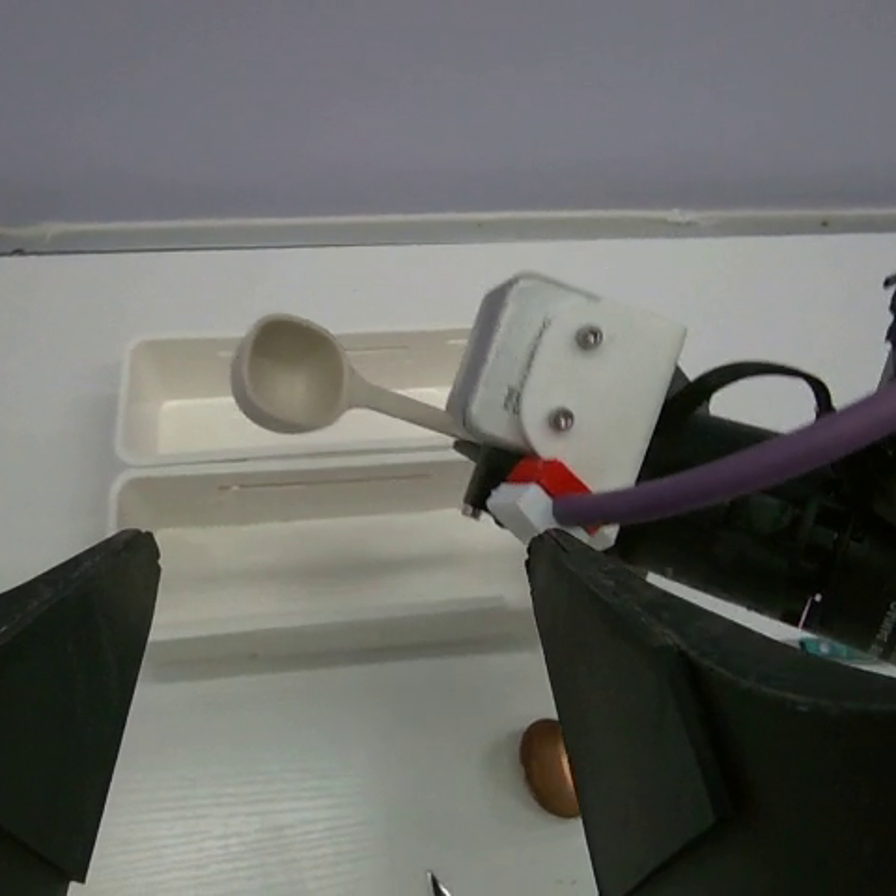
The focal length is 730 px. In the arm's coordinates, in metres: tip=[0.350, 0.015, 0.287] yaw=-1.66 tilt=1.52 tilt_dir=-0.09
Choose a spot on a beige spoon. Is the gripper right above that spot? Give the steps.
Beige spoon: at (297, 381)
Spot straight below the gripper: (334, 802)
Error right in the picture ~ -0.018 m
Error up in the picture ~ 0.123 m
Picture right, in the arm's axes = (cos(yaw), sin(yaw)) = (cos(-1.66), sin(-1.66)) = (-0.089, -0.996)
Picture up, in the arm's axes = (-sin(yaw), cos(yaw)) = (0.996, -0.089)
Move = error right * picture right + error up * picture up = -0.018 * (-0.089, -0.996) + 0.123 * (0.996, -0.089) = (0.124, 0.007) m
New position = tip + move = (0.350, 0.015) + (0.124, 0.007) = (0.474, 0.022) m
Length of the move = sqrt(0.124**2 + 0.007**2) = 0.124 m
Lined up (within 0.02 m)? 0.124 >= 0.02, so no
